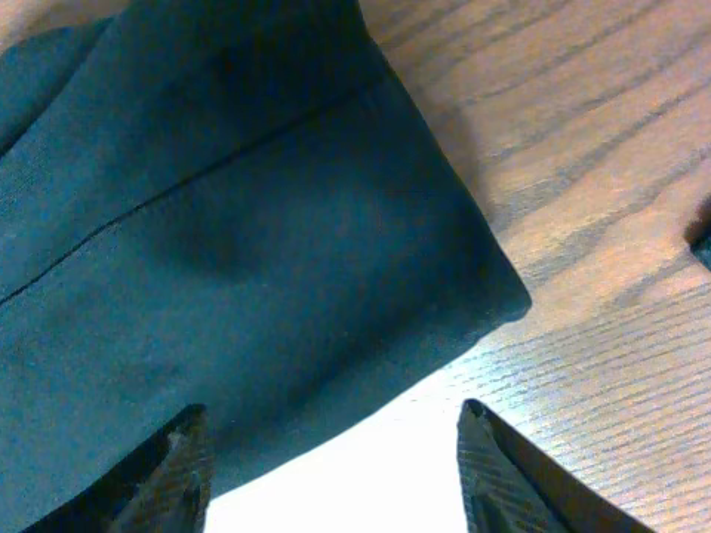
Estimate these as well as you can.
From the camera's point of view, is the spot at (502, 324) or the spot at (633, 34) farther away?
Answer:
the spot at (502, 324)
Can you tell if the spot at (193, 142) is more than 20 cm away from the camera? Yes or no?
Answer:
no
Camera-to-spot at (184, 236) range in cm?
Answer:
13.4 cm
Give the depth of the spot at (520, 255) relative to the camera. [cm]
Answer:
14.3 cm
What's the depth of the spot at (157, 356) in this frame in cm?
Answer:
14.6 cm
